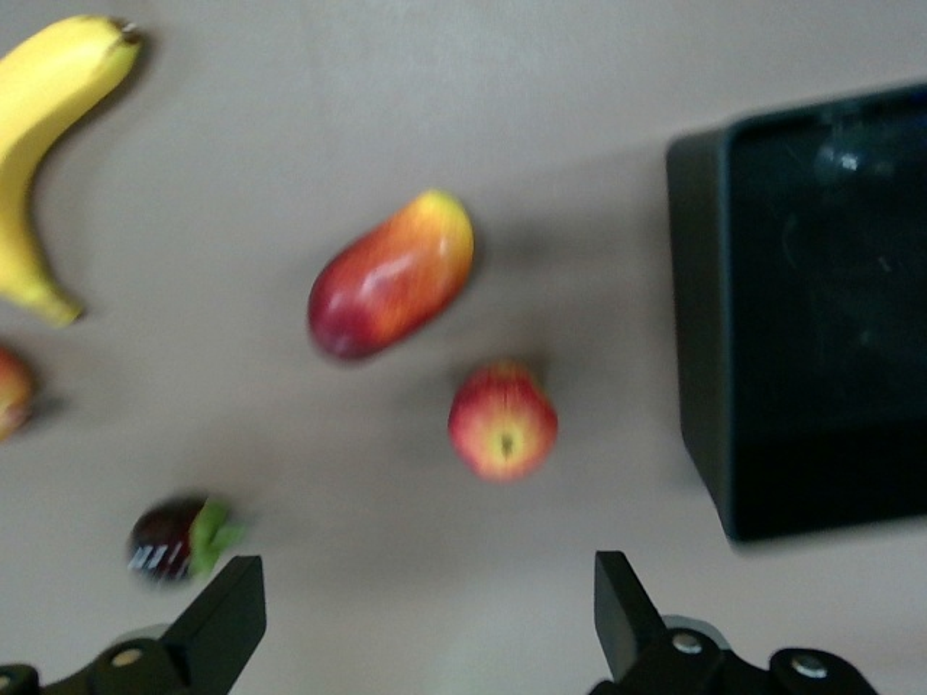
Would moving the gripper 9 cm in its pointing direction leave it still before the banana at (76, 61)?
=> yep
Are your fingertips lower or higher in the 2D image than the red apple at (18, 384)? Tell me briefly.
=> In the 2D image, the fingertips appear lower than the red apple at (18, 384).
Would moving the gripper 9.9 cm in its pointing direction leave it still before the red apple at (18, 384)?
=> yep
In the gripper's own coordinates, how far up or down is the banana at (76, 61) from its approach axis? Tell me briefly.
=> Move the gripper 20.4 cm up.
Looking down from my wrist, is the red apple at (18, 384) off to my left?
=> yep
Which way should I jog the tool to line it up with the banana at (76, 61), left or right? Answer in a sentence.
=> Horizontally, the banana at (76, 61) is offset from the gripper to the left.
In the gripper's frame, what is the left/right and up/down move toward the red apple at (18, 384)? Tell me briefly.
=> Move the gripper 28.7 cm left and 2.4 cm up.
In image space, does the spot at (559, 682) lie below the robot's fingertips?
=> Yep.
